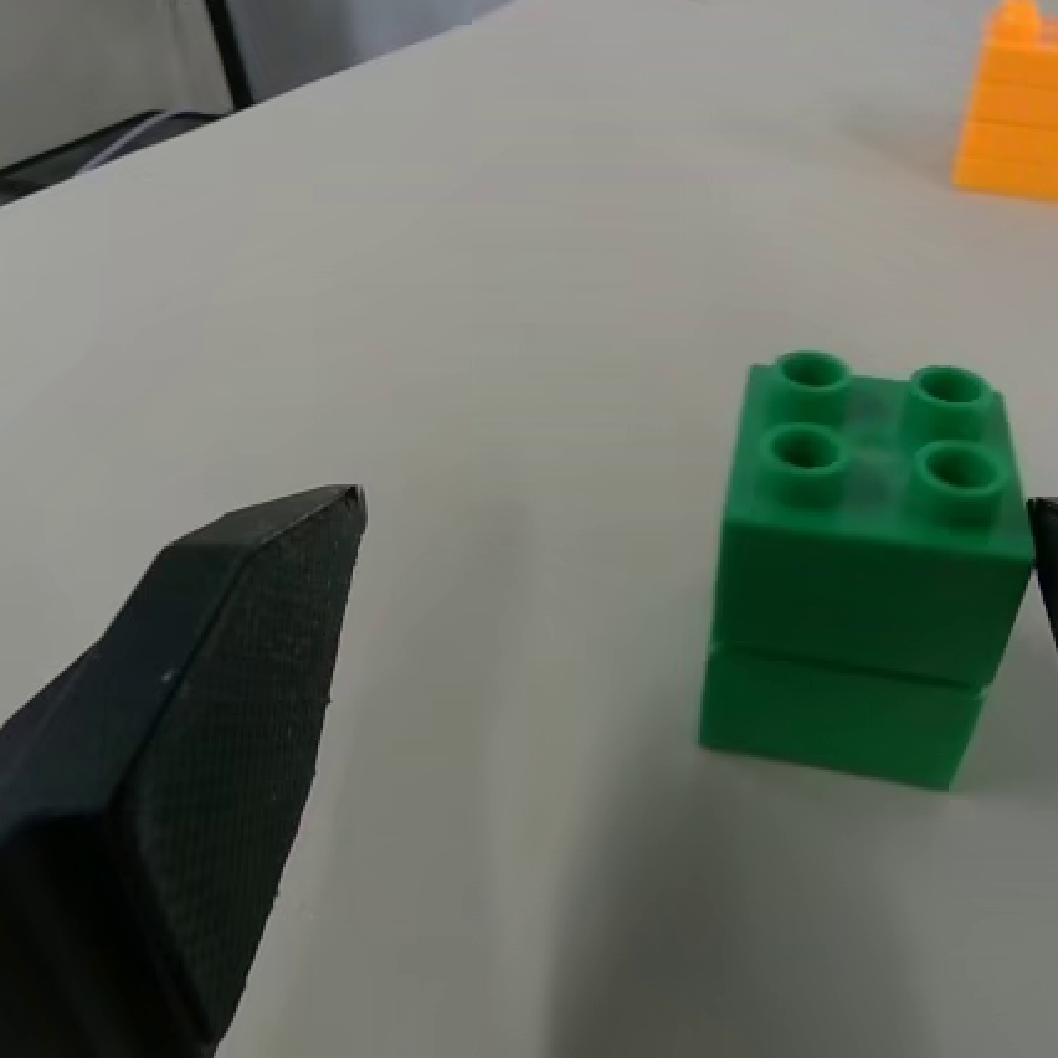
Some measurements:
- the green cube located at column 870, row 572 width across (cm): 3.0
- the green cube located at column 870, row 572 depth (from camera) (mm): 97
